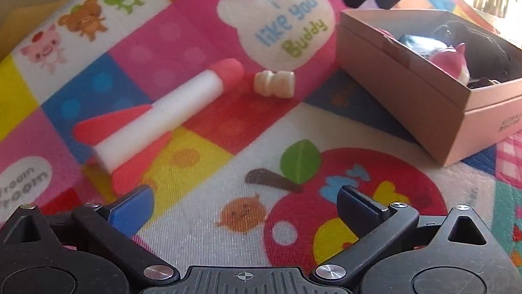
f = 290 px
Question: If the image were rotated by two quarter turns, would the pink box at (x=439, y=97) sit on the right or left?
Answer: Left.

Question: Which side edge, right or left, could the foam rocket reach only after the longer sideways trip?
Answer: Right.

